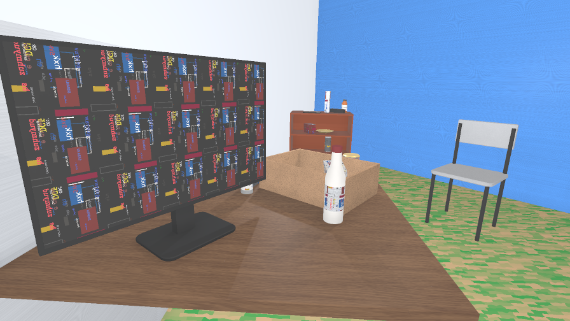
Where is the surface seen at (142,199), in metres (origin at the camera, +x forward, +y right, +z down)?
(0.678, -0.329, 0.089)

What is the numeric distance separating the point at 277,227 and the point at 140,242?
1.176 feet

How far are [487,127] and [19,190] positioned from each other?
2.852 meters

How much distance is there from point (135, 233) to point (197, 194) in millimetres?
202

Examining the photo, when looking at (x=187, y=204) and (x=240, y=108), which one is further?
(x=240, y=108)

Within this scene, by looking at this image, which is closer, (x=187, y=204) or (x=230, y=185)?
(x=187, y=204)

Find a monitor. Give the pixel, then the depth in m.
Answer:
[131, 139], 0.637 m

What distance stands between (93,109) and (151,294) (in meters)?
0.377

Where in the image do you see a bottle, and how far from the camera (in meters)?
(334, 188), 0.850 meters

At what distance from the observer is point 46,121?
518mm

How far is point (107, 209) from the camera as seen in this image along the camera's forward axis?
62.3 cm

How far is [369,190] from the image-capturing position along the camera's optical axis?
1.073 meters

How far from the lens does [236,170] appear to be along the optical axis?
89.7cm

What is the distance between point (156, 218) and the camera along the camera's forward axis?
0.895m

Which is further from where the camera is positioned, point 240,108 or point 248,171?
point 248,171

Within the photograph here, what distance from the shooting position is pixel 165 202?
726 mm

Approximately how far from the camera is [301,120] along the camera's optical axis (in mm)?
2692

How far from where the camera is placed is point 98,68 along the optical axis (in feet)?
1.856

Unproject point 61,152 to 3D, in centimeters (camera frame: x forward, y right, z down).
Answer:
(54.2, -41.2, -1.5)
